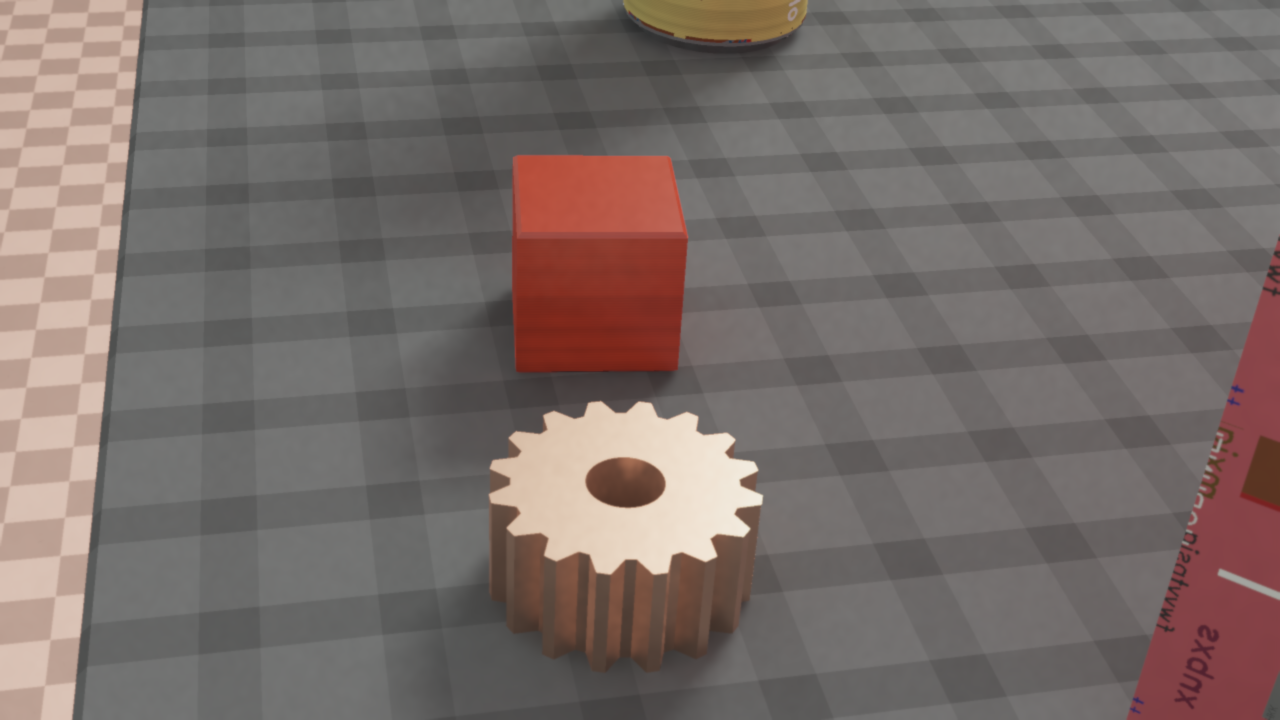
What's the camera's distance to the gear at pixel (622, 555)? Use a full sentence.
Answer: As far as I can tell, the gear at pixel (622, 555) is 0.253m from the camera.
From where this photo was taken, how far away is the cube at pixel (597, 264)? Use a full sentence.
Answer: Relative to the camera, the cube at pixel (597, 264) sits at a depth of 0.315m.
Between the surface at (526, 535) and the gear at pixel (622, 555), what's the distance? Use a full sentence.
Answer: As the crow flies, the surface at (526, 535) to the gear at pixel (622, 555) is 0.016m.
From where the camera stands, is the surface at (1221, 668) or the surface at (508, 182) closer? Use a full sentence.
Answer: In the depth comparison of the surface at (1221, 668) and the surface at (508, 182), the closer one is the surface at (1221, 668).
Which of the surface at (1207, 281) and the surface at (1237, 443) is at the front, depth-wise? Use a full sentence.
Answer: From the camera's viewpoint, the closer of the surface at (1207, 281) and the surface at (1237, 443) is the surface at (1237, 443).
